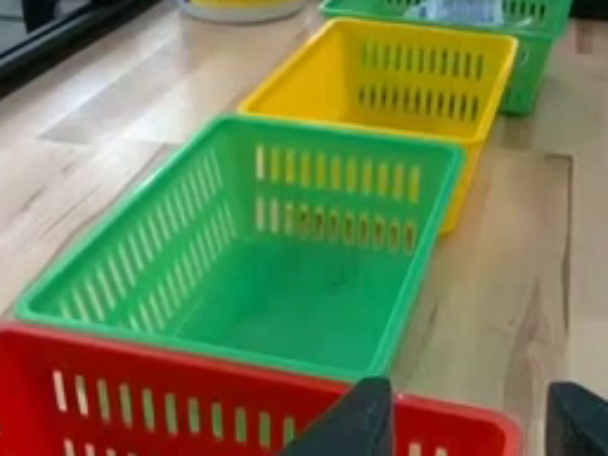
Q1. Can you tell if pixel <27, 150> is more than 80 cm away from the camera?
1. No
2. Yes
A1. 1

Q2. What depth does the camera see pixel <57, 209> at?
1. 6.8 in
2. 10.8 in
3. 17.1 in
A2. 3

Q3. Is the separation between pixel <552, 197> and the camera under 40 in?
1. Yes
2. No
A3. 1

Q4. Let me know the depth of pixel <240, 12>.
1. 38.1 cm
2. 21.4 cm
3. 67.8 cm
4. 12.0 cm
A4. 3

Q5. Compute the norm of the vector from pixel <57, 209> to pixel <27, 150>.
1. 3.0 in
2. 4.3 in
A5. 1

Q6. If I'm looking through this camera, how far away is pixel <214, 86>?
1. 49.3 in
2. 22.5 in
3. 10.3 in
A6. 2

